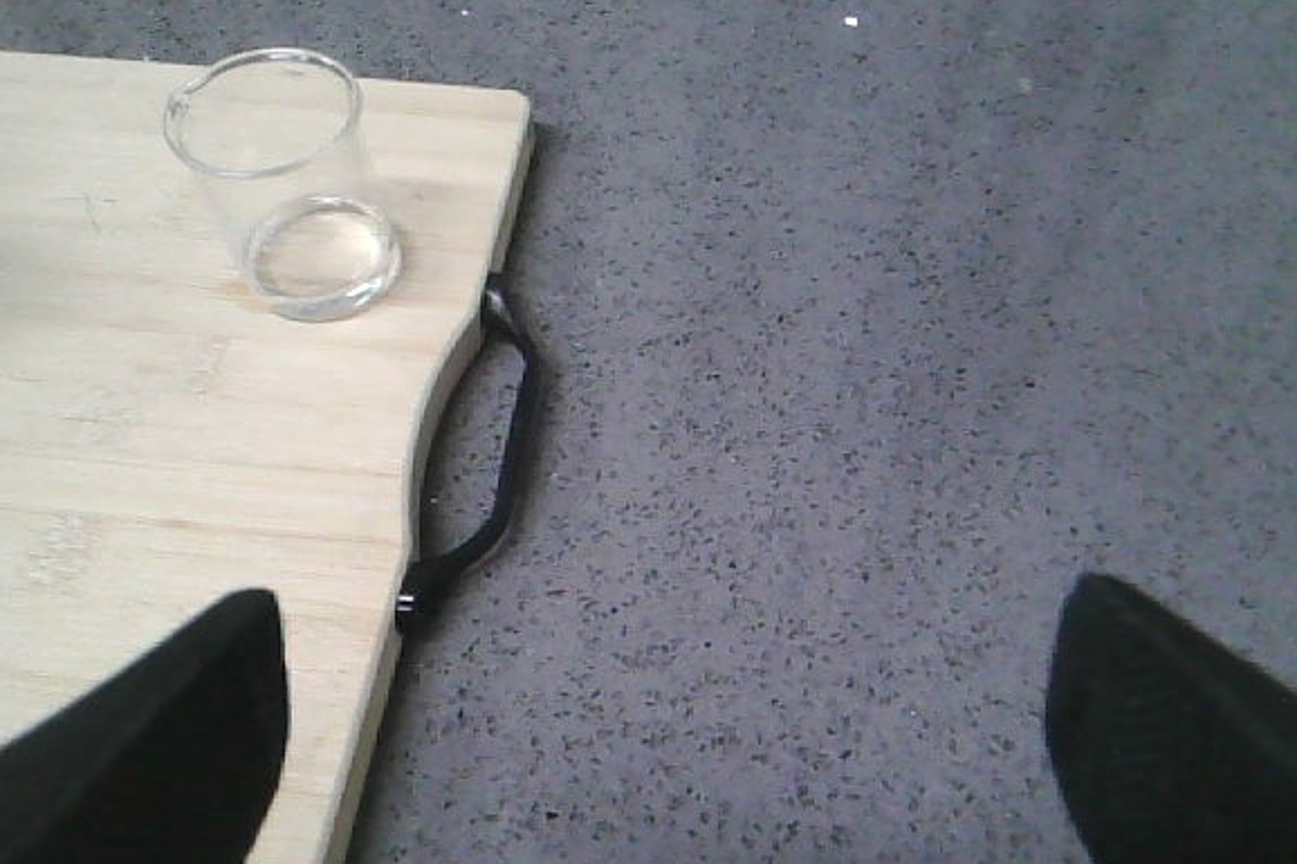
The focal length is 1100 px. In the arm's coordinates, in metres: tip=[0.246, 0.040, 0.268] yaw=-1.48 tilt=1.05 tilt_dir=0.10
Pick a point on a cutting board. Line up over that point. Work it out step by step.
Cutting board: at (173, 447)
Spot straight below the gripper: below the image
Offset right in the image ≈ -0.136 m
Offset up in the image ≈ 0.122 m
Image right, in the arm's axes = (cos(yaw), sin(yaw)) = (cos(-1.48), sin(-1.48)) = (0.091, -0.996)
Image up, in the arm's axes = (-sin(yaw), cos(yaw)) = (0.996, 0.091)
Move = offset right × image right + offset up × image up = -0.136 × (0.091, -0.996) + 0.122 × (0.996, 0.091) = (0.109, 0.147) m
Goal = tip + move = (0.246, 0.040) + (0.109, 0.147) = (0.355, 0.187) m
Length of the move = √(0.109² + 0.147²) = 0.183 m
Already lined up (within 0.02 m)? 0.183 ≥ 0.02, so no
